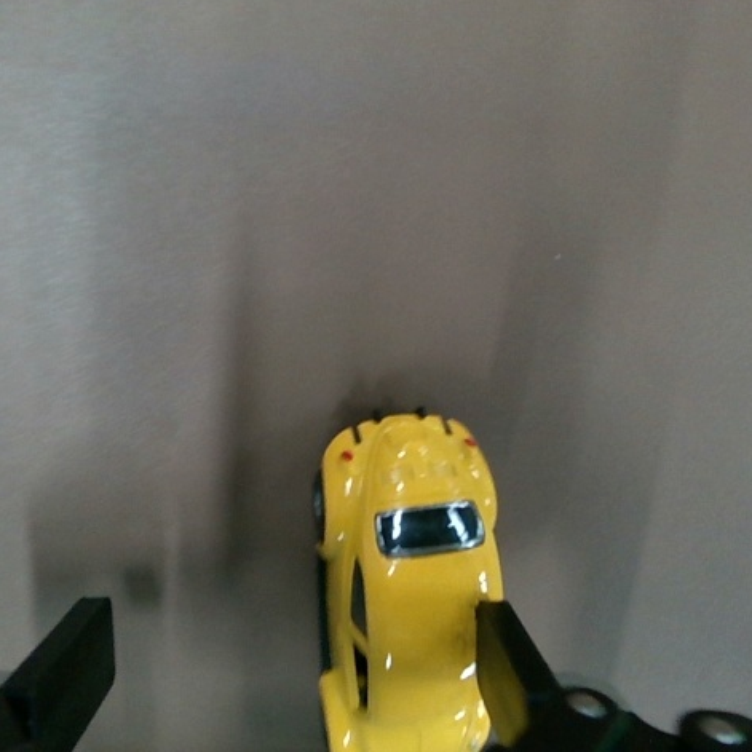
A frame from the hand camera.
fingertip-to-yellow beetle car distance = 1.8 in
